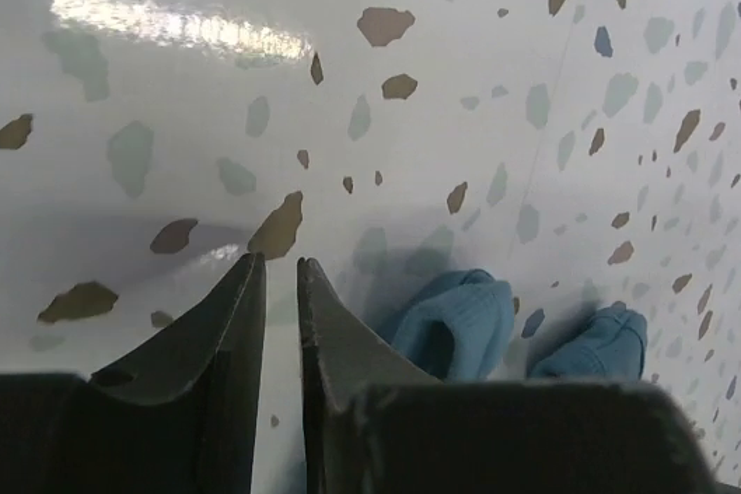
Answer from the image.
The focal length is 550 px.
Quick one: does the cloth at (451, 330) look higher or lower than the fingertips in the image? Lower.
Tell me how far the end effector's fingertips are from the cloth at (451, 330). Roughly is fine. 2 inches.
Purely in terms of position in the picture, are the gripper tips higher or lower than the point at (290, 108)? Lower.
